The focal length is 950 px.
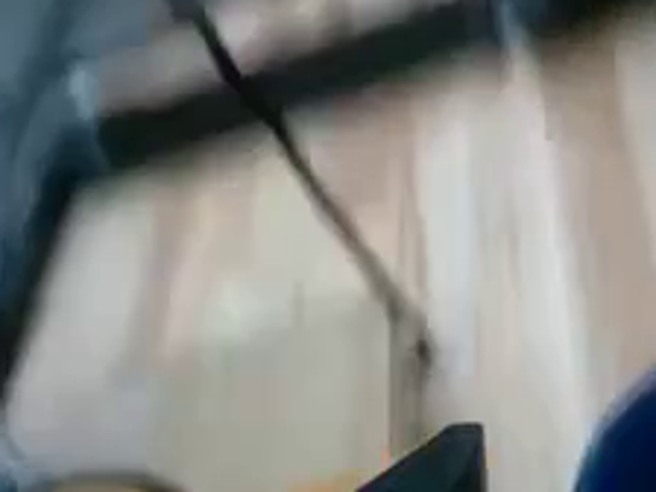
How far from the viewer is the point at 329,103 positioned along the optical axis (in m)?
0.613

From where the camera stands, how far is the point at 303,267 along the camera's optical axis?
0.514 m

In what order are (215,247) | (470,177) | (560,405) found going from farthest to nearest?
(215,247)
(470,177)
(560,405)

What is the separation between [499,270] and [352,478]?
5.59 inches

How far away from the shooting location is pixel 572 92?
1.660 feet

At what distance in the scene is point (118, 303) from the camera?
0.572 m

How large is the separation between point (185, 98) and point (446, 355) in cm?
32.6

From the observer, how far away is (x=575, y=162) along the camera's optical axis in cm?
46.6

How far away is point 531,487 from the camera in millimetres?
355

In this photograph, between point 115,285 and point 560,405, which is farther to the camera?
point 115,285

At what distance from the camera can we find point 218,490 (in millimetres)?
369

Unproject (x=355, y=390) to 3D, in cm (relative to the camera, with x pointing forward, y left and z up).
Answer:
(37.2, -1.2, -5.6)

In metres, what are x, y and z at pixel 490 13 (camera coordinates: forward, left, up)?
(0.569, -0.098, 0.140)

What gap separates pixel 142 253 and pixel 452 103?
7.92 inches

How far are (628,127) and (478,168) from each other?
8.2 cm

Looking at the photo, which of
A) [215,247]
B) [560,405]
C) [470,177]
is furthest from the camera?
[215,247]

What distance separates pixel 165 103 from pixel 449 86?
0.697 feet

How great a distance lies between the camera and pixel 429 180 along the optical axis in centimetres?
51.4

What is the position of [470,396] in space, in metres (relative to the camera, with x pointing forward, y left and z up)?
(0.400, -0.060, -0.064)

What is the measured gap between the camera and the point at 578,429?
361mm

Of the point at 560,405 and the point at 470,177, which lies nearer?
the point at 560,405

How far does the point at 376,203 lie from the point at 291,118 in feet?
0.409
